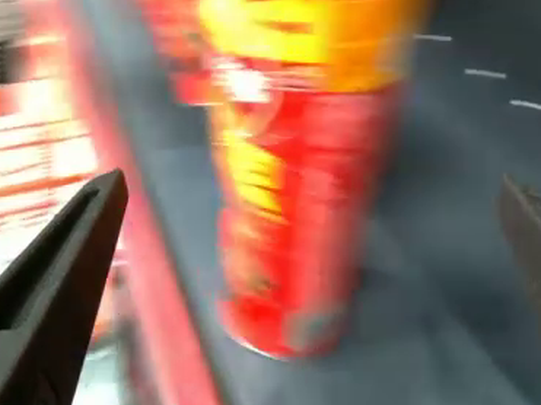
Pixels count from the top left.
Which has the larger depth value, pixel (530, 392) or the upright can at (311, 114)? pixel (530, 392)
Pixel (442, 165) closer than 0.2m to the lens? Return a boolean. false
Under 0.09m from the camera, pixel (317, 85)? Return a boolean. false
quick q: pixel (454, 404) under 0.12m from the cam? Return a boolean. false
